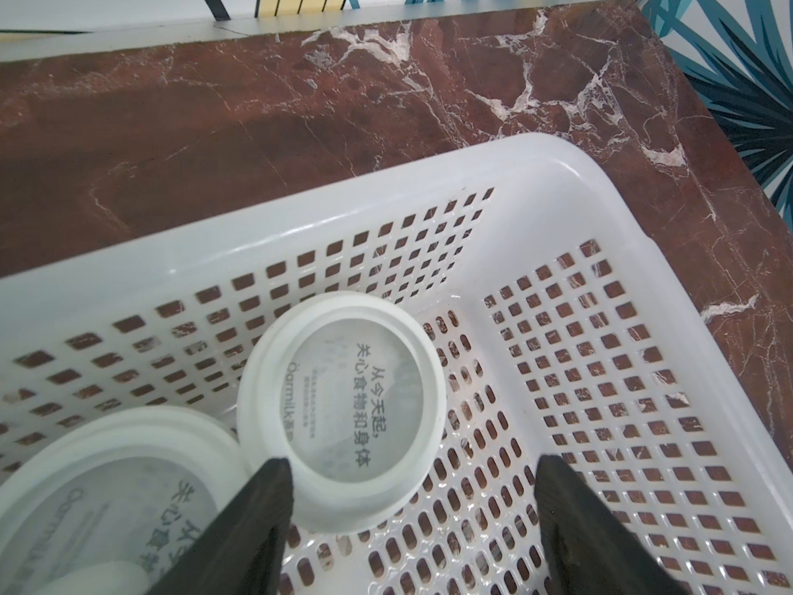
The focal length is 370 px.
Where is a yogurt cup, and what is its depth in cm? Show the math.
Pixel: (341, 408)
Edges: (276, 321), (413, 494)
Apparent span = sqrt((413 - 276)^2 + (494 - 321)^2) = 221 px
True span ≈ 6.9 cm
Depth = focal length * true span / apparent span = 370 * 6.9 / 221 = 11.6 cm
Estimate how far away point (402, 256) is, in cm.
16.9
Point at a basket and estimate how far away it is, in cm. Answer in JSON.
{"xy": [399, 197], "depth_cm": 13.3}
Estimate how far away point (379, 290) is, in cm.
18.3
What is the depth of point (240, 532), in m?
0.069
